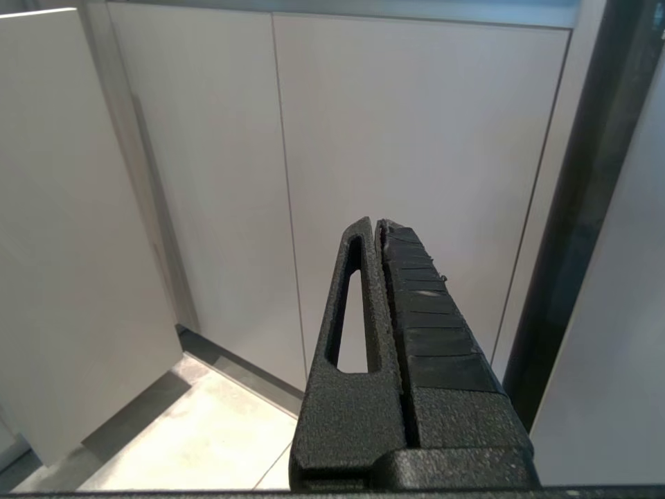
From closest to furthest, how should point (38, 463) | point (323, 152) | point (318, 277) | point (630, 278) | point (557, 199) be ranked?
point (630, 278) < point (557, 199) < point (323, 152) < point (318, 277) < point (38, 463)

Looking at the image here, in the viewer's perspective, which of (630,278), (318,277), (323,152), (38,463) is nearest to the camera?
(630,278)

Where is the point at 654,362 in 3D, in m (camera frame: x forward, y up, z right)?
(0.345, -0.091, 0.258)

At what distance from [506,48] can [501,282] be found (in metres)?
0.247

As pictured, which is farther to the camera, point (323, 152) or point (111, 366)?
point (111, 366)

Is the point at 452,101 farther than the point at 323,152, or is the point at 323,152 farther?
the point at 323,152

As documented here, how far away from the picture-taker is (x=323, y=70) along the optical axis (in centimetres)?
48.8

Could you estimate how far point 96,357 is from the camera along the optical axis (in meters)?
0.762

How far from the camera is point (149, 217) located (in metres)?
0.805

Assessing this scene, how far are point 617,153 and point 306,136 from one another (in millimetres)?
332

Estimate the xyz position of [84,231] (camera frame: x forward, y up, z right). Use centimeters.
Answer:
(67.9, 2.7, -37.8)

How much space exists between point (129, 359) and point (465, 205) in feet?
2.205

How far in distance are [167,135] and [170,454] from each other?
60.8 centimetres

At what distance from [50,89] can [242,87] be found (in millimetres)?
256

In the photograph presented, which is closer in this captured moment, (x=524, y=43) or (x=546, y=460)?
(x=524, y=43)

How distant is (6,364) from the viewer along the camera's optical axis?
25.23 inches

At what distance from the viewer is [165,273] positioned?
905 millimetres

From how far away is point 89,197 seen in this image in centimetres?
67.0

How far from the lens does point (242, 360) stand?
1007 millimetres

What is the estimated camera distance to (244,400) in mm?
942

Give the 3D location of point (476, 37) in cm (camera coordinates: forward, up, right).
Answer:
(38.6, 18.7, 12.7)

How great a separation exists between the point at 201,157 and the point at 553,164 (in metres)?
0.491

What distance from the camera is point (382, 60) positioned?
44.4 cm
